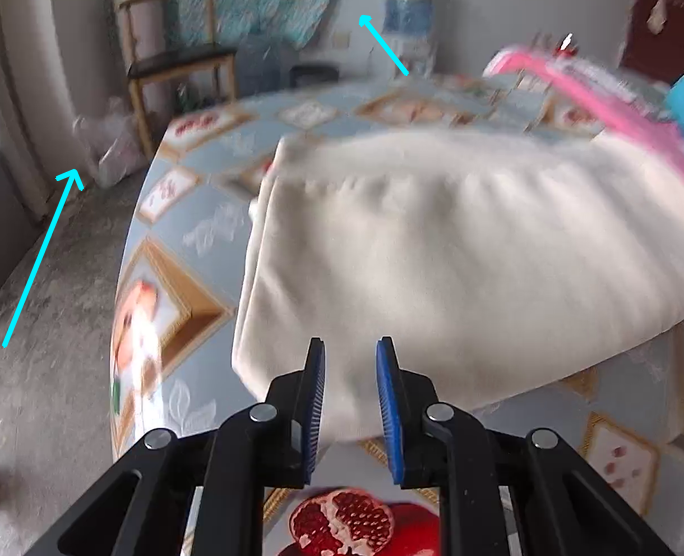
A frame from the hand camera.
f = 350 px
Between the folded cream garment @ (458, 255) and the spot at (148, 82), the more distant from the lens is the spot at (148, 82).
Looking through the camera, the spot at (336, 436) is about 13.5 cm away.
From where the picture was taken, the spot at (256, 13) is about 132.1 cm away.
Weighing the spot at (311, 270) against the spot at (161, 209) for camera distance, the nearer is the spot at (311, 270).
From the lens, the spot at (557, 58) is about 70.3 cm away.
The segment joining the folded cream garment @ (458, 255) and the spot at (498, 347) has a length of 6.0 cm.
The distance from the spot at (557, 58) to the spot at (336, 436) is 110.1 cm.
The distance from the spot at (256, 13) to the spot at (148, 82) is 83.7 cm.
